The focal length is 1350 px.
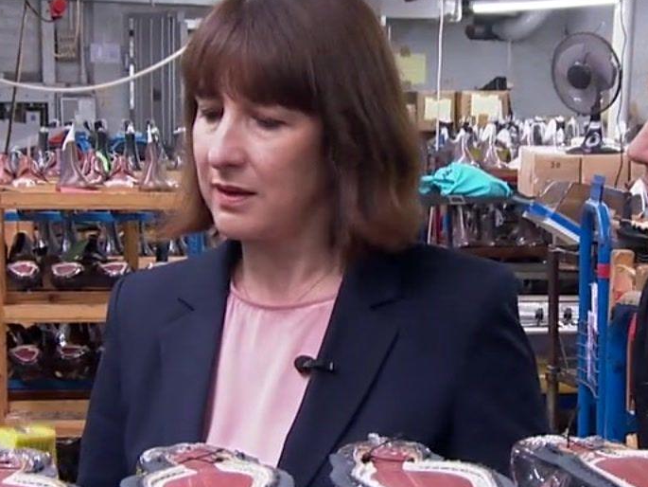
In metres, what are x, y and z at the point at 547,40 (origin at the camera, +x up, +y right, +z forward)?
(2.12, 2.34, 14.33)

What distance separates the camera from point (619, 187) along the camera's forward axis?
5529mm

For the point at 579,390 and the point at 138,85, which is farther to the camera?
the point at 138,85

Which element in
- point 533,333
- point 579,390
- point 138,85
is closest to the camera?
point 579,390

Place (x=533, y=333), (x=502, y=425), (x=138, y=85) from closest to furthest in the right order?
(x=502, y=425) < (x=533, y=333) < (x=138, y=85)

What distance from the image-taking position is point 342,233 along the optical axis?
1.70 m

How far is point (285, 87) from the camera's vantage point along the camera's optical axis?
1610 mm

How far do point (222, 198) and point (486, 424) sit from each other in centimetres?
42

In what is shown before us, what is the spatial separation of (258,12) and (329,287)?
0.35 metres

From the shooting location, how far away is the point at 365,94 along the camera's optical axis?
1653mm

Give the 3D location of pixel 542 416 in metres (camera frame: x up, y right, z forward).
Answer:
(-0.21, 0.27, 1.67)

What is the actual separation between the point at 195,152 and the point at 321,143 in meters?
0.19

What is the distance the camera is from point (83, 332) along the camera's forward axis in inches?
214

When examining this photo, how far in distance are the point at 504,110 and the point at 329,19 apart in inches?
284

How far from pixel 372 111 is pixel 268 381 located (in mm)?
352

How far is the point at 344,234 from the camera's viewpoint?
5.57ft

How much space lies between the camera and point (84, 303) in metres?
4.97

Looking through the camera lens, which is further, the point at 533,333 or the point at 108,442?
the point at 533,333

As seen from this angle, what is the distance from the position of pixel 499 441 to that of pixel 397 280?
0.77ft

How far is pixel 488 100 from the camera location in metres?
8.88

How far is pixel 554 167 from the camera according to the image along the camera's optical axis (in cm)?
563

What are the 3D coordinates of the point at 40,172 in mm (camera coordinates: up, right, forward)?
(296, -1203, 5757)
